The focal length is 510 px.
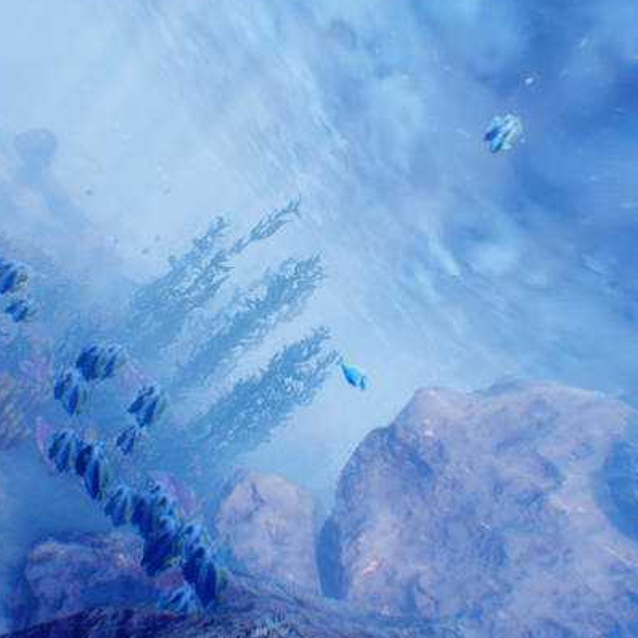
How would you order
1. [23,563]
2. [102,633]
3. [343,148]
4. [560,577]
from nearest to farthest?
[102,633] < [23,563] < [560,577] < [343,148]

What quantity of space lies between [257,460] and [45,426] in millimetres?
17810

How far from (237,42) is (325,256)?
22.1 meters

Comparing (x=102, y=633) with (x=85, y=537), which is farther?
(x=85, y=537)

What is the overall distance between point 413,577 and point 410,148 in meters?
12.3

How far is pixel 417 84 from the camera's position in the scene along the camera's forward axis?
13.8 m

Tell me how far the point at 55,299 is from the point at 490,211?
13621 mm

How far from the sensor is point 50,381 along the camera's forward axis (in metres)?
10.9

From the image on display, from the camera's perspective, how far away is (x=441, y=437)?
12932 millimetres

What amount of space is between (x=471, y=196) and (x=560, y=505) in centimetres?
892

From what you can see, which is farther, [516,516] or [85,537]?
[516,516]

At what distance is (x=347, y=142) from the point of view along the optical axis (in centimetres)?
2064

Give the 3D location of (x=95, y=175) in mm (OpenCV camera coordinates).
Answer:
(-18556, -11975, 40416)

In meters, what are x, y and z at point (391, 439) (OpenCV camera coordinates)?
(1.70, 2.80, 12.95)

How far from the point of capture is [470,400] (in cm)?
1390

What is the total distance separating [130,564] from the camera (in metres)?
7.35

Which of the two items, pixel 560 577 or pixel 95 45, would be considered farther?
pixel 95 45

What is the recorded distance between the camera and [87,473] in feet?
18.5

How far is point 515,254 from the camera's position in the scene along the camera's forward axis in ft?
55.3

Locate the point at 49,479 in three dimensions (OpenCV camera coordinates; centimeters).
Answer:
(-459, 267, 881)

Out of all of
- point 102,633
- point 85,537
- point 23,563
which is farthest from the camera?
point 85,537

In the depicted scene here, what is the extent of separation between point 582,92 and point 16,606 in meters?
12.1

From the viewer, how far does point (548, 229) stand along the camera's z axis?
14.3 meters
